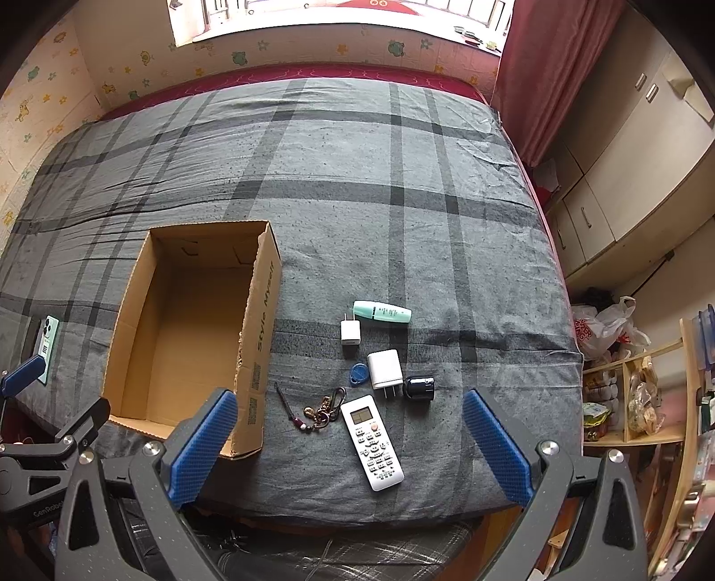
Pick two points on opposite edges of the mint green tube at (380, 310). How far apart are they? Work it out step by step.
Physical span ≈ 8.8 cm
Edges: (353, 307), (410, 315)
Span in pixels = √((410 − 353)² + (315 − 307)²) = 58 px
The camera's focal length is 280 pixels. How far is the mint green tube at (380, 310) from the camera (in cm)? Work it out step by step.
Depth = focal length × physical span / span in pixels = 280 × 8.8 / 58 = 42.5 cm
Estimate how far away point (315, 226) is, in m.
0.485
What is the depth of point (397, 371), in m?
0.382
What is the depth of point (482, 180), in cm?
55.6
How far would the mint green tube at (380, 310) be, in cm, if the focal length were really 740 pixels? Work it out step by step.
Depth = focal length × physical span / span in pixels = 740 × 8.8 / 58 = 112.3 cm
